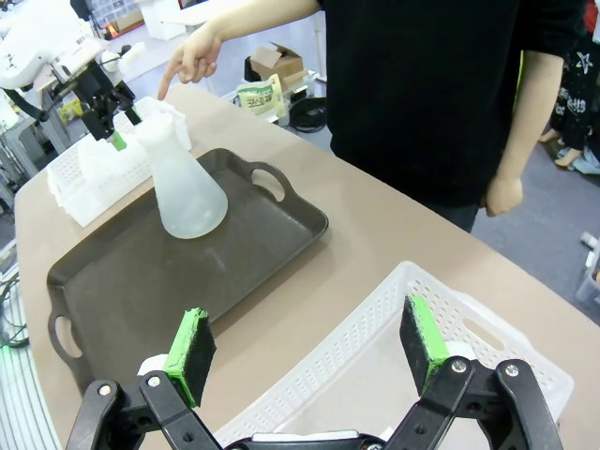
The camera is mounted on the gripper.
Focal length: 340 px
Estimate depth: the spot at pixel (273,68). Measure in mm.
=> 2013
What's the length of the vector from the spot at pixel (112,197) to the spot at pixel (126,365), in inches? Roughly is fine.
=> 13
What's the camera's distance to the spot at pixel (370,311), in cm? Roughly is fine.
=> 31
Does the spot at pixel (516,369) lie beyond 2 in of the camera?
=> Yes.
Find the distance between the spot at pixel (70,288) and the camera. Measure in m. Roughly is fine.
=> 0.45
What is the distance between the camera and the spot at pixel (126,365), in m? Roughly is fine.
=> 0.36
